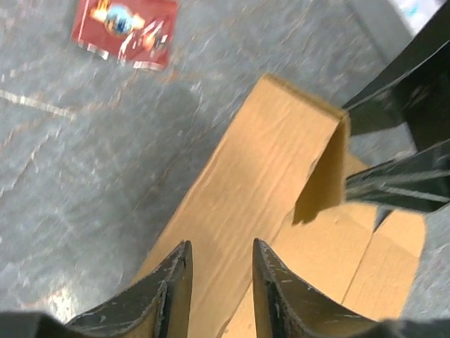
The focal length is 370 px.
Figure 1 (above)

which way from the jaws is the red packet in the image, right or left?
Left

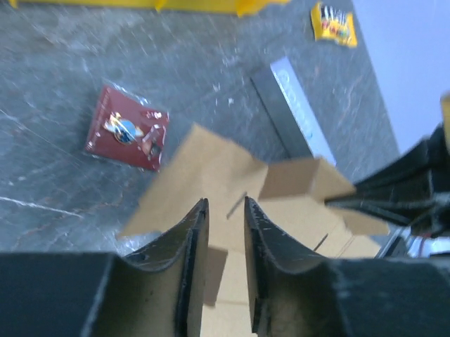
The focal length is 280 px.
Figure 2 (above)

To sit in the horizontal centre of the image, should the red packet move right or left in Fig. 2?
Right

